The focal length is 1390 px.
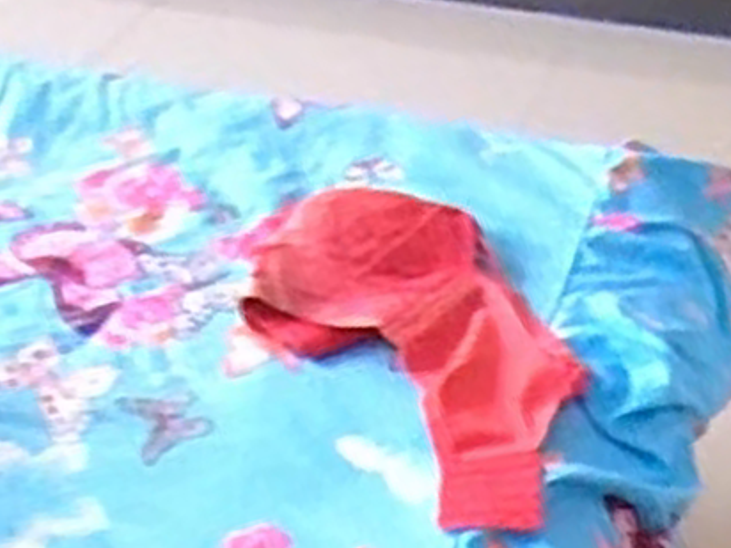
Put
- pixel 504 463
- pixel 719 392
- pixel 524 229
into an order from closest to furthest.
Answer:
pixel 504 463, pixel 719 392, pixel 524 229

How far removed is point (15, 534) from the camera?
3.184 feet

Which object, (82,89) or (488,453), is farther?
(82,89)

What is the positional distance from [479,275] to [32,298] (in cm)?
39.3

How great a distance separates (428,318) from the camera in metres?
1.088

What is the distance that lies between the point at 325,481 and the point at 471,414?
118 mm

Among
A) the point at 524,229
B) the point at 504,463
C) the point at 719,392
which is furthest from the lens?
the point at 524,229

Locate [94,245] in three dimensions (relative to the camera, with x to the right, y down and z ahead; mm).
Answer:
(-245, -25, 1270)

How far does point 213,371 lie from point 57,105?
497 mm

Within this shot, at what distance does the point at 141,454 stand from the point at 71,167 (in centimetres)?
44.7

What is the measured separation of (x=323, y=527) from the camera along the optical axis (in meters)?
0.947

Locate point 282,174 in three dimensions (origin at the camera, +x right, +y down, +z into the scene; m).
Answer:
(-0.079, -0.095, 1.343)

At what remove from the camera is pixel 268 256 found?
3.741 feet

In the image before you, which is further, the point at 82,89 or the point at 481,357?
the point at 82,89

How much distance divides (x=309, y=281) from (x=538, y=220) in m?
0.243

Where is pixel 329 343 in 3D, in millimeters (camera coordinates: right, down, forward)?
(-28, 54, 1087)

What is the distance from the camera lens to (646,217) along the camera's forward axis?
3.943 ft

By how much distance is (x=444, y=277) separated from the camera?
1.126 meters

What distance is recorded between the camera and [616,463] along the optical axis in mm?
987

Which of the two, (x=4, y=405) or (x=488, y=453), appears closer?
(x=488, y=453)

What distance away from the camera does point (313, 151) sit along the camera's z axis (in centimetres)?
135.0

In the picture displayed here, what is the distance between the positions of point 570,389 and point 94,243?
48.6cm

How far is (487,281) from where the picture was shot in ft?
3.672
